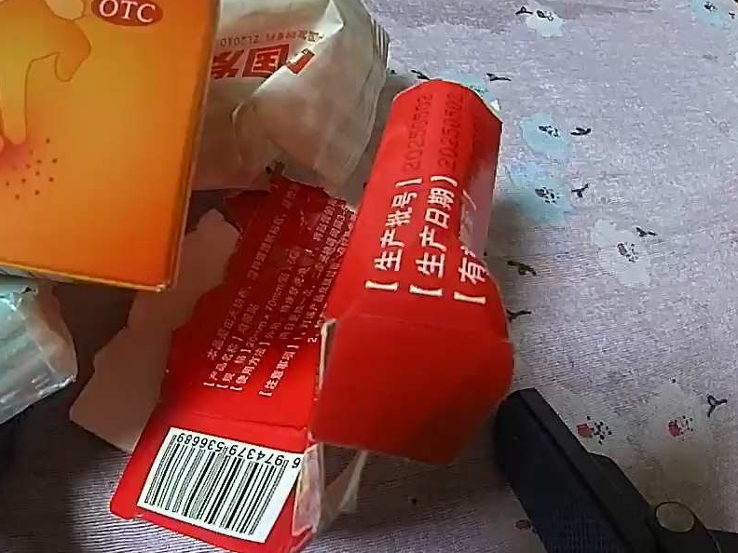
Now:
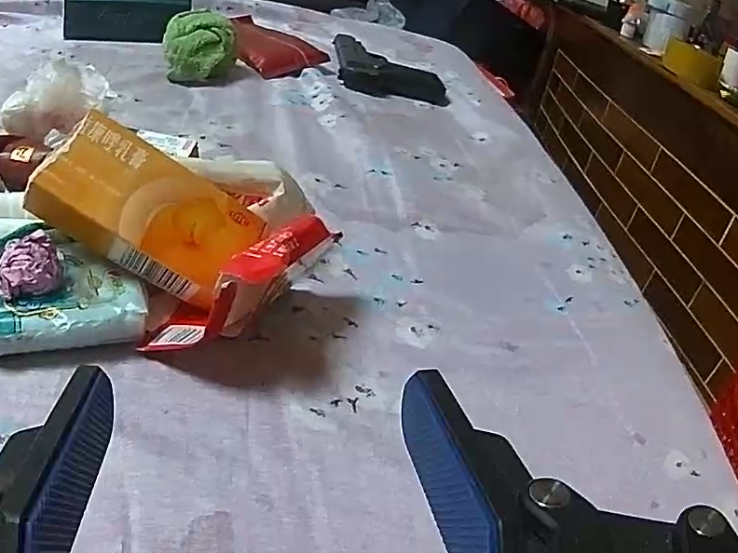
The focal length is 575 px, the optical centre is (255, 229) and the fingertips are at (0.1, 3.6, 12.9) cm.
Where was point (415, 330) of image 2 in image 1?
[624, 250]
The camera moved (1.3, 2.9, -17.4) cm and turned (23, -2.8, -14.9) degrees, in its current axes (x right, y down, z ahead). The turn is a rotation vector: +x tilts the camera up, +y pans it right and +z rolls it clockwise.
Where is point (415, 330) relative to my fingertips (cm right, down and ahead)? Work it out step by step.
In image 1: (624, 250)
Lens distortion: significant, but it mostly cancels in the depth
With the camera's turn undone = (624, 250) rotated by (-23, 2.8, 14.9) degrees = (668, 624)
Disparity in y = 624 - 330 = 294 px
Pixels from centre = 624 - 229 = 395 px
Depth = (focal length · move down - pixels from centre · move ahead) / disparity = (575 · 2.9 - 395 · (-17.4)) / 294 = (1667.5 - (-6873)) / 294 = 8540.5 / 294 = 29.0 cm
Right of the camera ≈ 8.3 cm
Down from the camera ≈ 5.3 cm
From the fingertips = (right, down, depth) - fingertips = (8.3, 5.3, 29.0) - (0.1, 3.6, 12.9) = (8.2, 1.7, 16.1) cm
Between the fingers? no
